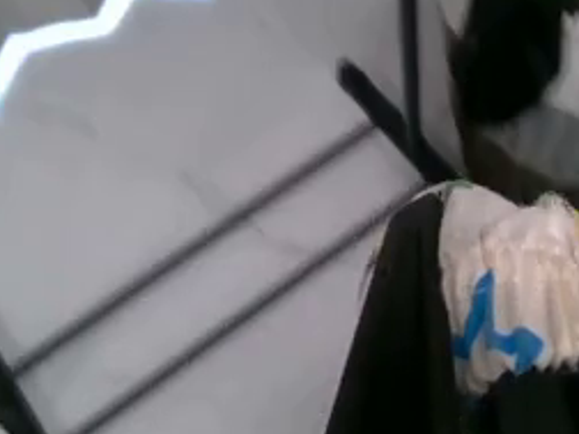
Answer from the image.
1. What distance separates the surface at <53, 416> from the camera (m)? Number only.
1.10
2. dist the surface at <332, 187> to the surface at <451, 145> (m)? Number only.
0.20
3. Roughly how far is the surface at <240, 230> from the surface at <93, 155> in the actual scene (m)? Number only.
0.29
